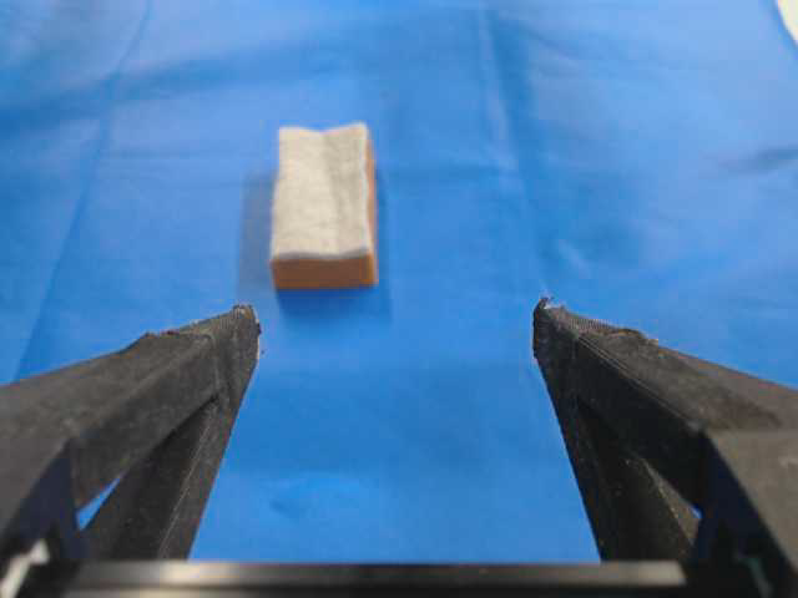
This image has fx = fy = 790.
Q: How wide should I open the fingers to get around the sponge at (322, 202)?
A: The real width of the sponge at (322, 202) is roughly 57 millimetres.
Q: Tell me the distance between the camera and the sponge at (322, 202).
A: Along the camera's viewing axis, the sponge at (322, 202) is 443 millimetres out.
